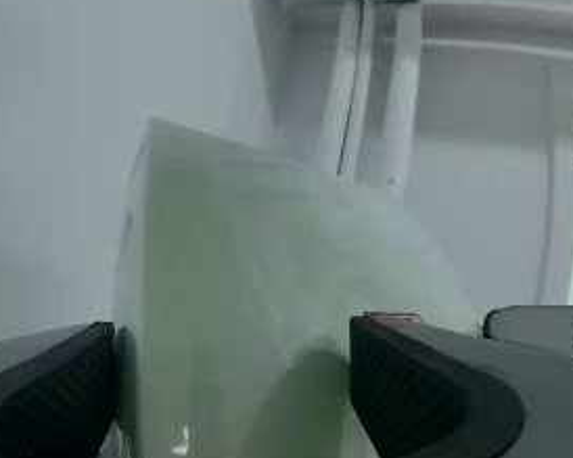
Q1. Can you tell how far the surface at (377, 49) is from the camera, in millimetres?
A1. 947 mm

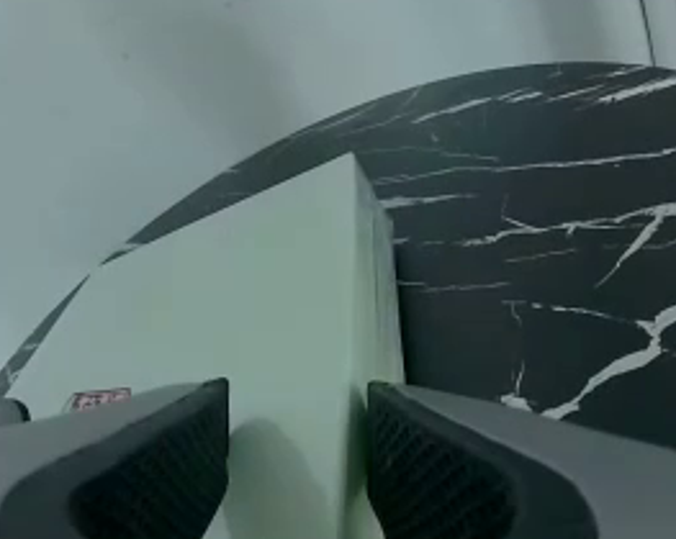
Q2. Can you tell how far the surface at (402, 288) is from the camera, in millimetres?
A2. 213 mm

